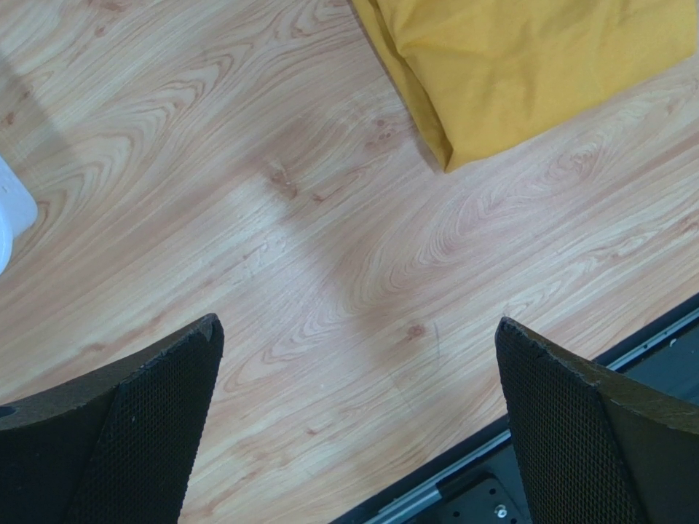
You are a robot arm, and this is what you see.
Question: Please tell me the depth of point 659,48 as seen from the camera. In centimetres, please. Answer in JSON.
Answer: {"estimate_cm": 35.4}

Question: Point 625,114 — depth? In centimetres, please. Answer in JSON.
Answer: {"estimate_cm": 38.3}

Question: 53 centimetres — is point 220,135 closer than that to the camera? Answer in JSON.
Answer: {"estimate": true}

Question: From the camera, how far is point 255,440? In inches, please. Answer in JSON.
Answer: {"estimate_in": 16.6}

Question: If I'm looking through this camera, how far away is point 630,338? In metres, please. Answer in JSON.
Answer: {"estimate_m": 0.422}

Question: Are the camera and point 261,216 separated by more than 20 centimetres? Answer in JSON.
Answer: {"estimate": true}

